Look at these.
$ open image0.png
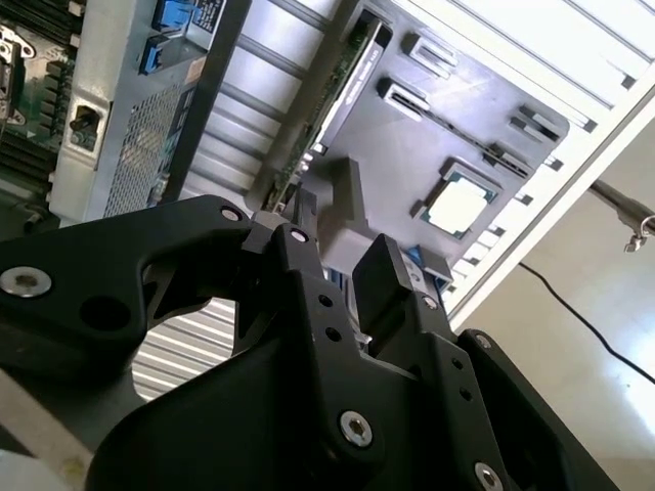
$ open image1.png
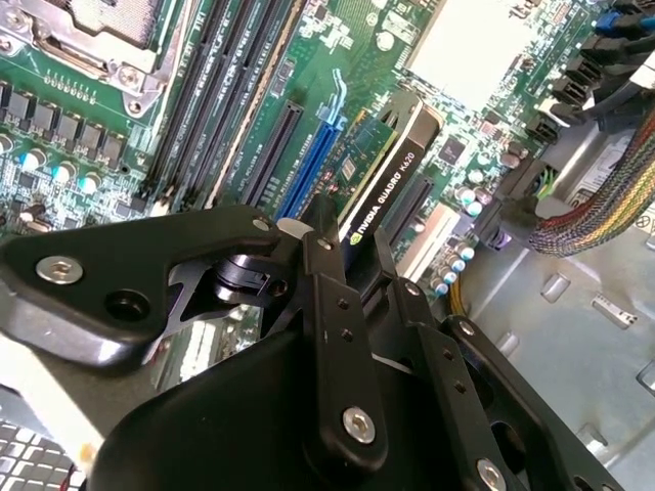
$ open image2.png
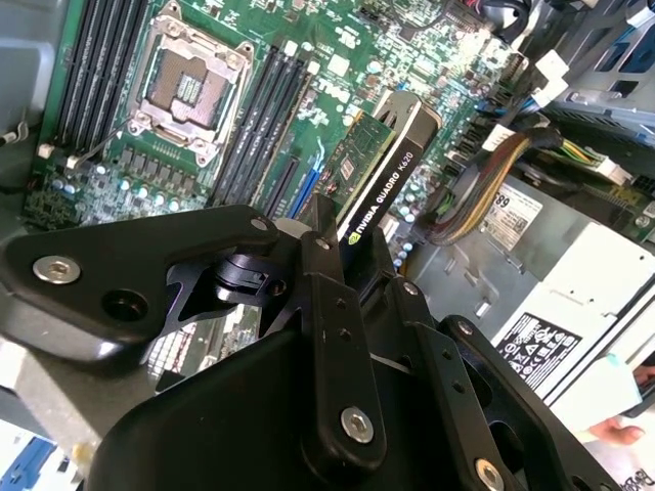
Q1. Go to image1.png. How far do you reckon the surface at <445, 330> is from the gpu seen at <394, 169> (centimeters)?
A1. 5.8

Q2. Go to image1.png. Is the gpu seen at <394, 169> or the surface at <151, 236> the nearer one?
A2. surface at <151, 236>

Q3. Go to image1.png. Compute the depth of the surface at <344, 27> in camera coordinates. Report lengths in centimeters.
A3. 18.8

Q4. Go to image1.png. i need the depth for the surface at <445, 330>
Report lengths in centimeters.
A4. 11.7

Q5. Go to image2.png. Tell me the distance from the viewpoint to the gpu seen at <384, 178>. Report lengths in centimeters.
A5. 13.8

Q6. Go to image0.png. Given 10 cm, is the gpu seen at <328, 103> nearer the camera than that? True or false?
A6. False

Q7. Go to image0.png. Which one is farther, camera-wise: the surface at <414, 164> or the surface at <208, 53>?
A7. surface at <414, 164>

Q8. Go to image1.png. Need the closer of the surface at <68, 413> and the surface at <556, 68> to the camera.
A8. surface at <68, 413>

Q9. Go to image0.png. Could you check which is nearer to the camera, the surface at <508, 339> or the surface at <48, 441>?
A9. surface at <48, 441>

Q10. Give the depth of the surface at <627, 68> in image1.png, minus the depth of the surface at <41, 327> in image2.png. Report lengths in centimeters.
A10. 12.0

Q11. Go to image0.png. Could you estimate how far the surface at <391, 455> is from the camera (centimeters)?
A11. 6.6

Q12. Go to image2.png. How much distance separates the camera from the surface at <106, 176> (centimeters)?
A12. 33.0

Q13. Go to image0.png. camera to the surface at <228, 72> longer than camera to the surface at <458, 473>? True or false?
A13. True

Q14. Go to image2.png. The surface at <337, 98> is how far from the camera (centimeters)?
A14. 32.1

